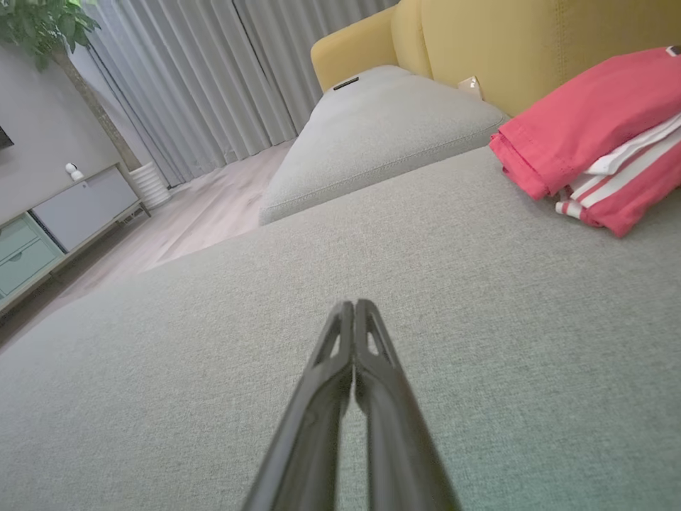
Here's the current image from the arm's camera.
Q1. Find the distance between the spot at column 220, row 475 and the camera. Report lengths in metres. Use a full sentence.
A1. In camera coordinates, the spot at column 220, row 475 has a depth of 0.183 m.

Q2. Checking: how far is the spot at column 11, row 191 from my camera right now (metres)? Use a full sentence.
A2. Relative to the camera, the spot at column 11, row 191 sits at a depth of 2.356 m.

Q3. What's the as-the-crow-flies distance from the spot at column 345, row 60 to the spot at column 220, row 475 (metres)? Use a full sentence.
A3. From the spot at column 345, row 60 to the spot at column 220, row 475 it is 2.970 m.

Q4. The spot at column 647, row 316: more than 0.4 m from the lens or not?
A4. Nope.

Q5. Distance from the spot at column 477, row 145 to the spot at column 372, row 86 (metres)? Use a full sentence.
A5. The straight-line distance between the spot at column 372, row 86 and the spot at column 477, row 145 is 1.070 m.

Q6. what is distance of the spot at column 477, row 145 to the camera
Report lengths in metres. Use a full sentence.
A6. In camera coordinates, the spot at column 477, row 145 has a depth of 0.648 m.

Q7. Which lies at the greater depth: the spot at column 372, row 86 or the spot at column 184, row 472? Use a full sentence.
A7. Of the spot at column 372, row 86 and the spot at column 184, row 472, the more distant from the viewpoint is the spot at column 372, row 86.

